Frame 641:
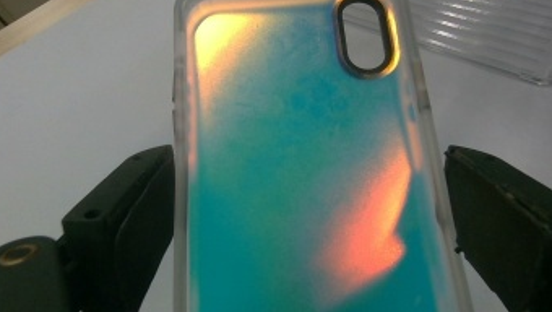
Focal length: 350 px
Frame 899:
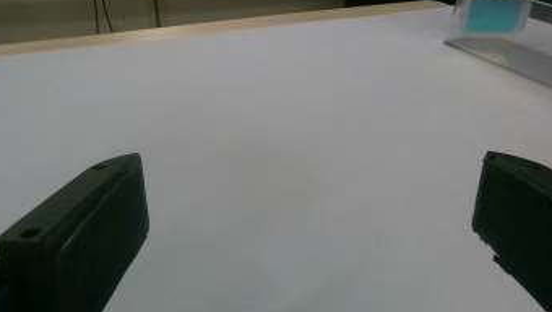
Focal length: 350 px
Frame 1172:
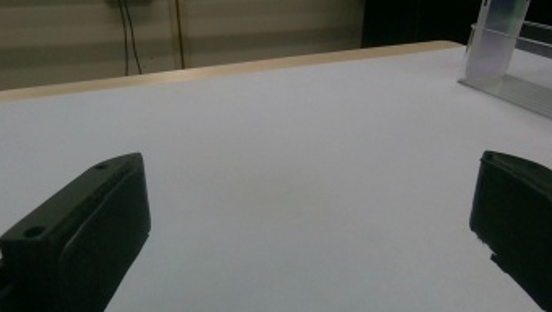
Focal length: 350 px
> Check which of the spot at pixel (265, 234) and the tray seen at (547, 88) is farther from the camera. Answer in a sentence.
The tray seen at (547, 88) is the more distant one.
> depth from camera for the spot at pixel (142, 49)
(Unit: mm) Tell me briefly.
About 1410 mm from the camera.
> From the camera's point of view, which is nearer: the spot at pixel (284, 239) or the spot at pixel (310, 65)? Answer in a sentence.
The spot at pixel (284, 239) is nearer.
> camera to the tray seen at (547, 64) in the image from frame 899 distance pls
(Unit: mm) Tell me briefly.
357 mm, roughly.
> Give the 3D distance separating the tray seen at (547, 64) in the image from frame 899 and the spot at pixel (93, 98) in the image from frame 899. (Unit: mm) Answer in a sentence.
They're about 437 mm apart.
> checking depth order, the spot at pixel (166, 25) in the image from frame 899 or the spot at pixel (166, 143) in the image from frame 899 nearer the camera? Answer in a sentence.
Pretty sure it's the spot at pixel (166, 143) in the image from frame 899.
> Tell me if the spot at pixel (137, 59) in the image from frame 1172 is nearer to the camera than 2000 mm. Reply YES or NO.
YES.
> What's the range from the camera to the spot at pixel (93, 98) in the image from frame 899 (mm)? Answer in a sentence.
It's roughly 284 mm from the lens.
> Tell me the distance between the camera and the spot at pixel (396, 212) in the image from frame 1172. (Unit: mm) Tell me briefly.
245 mm.
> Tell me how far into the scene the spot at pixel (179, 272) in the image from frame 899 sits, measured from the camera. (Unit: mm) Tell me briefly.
About 172 mm.
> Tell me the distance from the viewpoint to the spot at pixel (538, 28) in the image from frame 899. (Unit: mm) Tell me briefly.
Approximately 351 mm.
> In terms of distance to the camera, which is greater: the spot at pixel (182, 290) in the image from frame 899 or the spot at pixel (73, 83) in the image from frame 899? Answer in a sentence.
The farther one is the spot at pixel (73, 83) in the image from frame 899.
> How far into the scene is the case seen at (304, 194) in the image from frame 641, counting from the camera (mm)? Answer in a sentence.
That's 85 mm.
